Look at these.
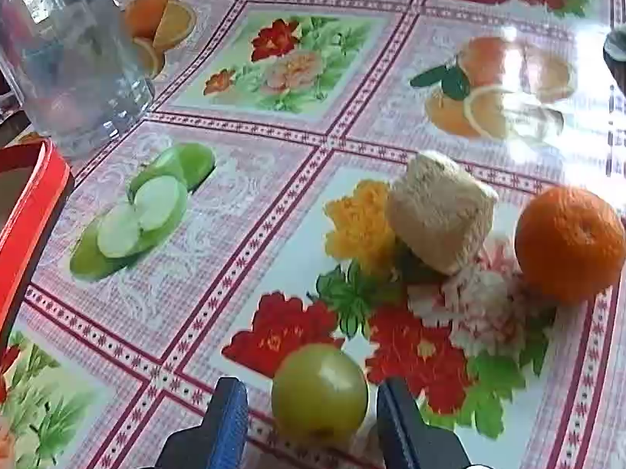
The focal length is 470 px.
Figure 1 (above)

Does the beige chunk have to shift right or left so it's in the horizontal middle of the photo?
left
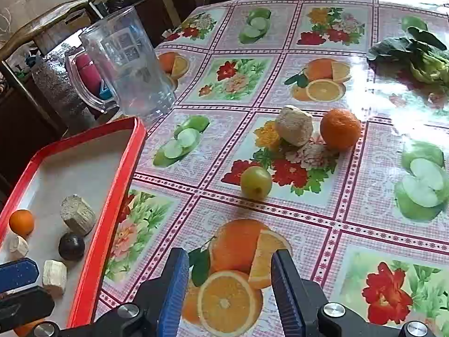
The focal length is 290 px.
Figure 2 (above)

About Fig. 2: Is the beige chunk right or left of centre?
right
